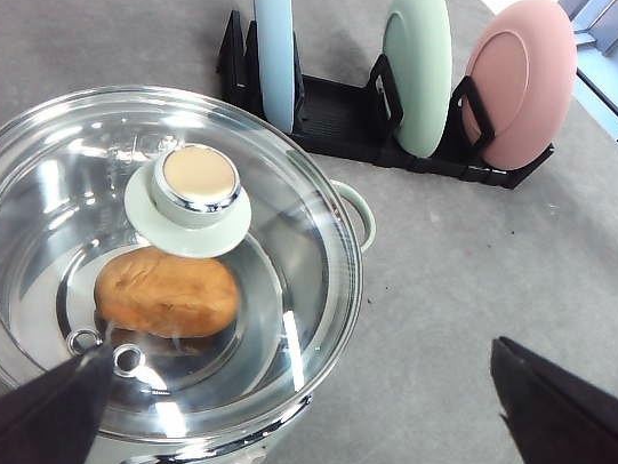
Question: What depth would a depth sensor at the camera report for the orange-brown potato at [166, 292]? (in metres)
Answer: 0.34 meters.

Question: Looking at this photo, what's the depth of the pink plate at [519, 82]? (in metres)
Answer: 0.57 meters.

Question: For this image, is the point at [38, 30] less than 0.2 meters away from the camera? Write 1 for yes and 0 for no.
Answer: 0

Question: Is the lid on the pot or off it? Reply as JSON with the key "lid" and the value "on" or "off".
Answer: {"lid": "on"}

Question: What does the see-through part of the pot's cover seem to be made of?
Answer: Clear glass

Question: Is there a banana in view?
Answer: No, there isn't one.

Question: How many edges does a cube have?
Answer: A cube has twelve edges.

Question: Which has the larger distance to the camera, the point at [33, 129] or the point at [423, 14]?
Answer: The point at [423, 14].

